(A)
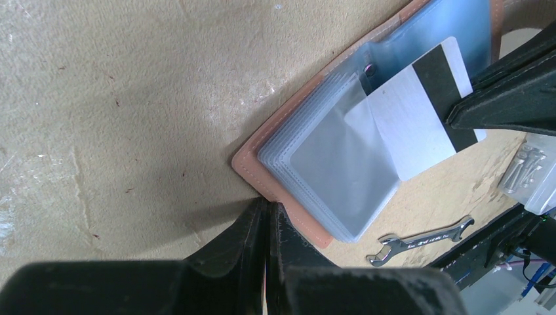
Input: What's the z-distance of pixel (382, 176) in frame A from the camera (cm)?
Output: 16.1 cm.
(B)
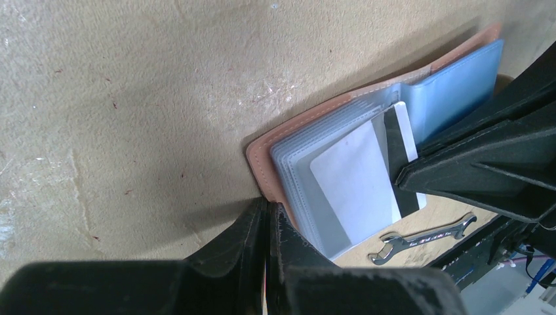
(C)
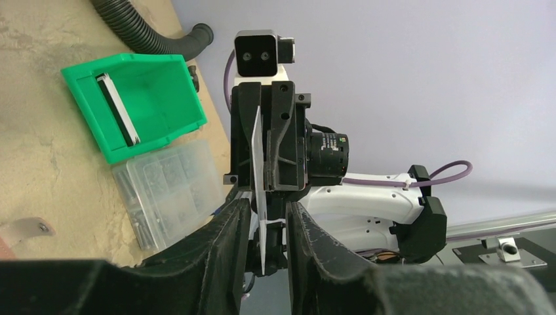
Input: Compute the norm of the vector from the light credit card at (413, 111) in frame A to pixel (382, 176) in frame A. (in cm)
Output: 4.0 cm.
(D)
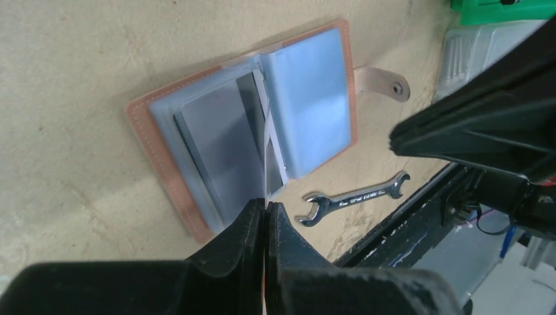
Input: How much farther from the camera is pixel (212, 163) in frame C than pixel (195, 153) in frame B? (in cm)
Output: 44.2 cm.
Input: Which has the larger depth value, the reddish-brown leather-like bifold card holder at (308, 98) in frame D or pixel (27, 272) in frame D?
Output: The reddish-brown leather-like bifold card holder at (308, 98) in frame D.
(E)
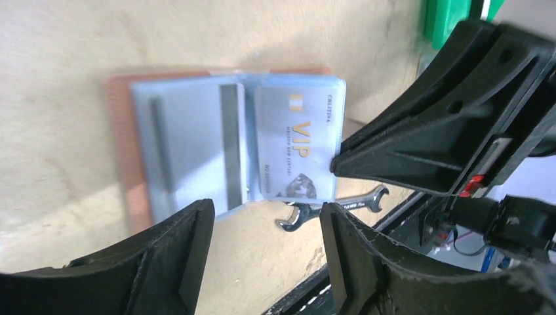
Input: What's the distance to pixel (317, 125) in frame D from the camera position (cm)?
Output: 21.0 cm.
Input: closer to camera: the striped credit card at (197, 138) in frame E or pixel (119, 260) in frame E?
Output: Pixel (119, 260) in frame E.
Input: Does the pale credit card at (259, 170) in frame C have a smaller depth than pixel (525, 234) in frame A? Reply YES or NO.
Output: YES.
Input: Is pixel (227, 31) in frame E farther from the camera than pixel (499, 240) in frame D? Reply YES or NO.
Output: NO.
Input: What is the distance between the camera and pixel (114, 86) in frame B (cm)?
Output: 9.3 cm.
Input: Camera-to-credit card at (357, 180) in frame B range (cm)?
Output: 15.1 cm.
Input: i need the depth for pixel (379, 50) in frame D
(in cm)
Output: 24.0 cm.
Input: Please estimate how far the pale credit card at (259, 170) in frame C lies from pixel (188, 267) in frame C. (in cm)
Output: 14.0 cm.
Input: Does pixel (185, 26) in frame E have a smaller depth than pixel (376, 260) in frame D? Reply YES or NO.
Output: YES.
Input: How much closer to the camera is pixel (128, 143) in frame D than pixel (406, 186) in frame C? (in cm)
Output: 25.1 cm.
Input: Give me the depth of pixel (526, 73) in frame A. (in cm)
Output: 12.2 cm.
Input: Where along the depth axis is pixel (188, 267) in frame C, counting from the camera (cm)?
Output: 6.4 cm.
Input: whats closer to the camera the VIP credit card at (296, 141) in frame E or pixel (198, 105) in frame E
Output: Pixel (198, 105) in frame E.
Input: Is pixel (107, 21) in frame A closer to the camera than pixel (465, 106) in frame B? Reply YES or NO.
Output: YES.
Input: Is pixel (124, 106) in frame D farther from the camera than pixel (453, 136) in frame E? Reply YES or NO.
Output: NO.
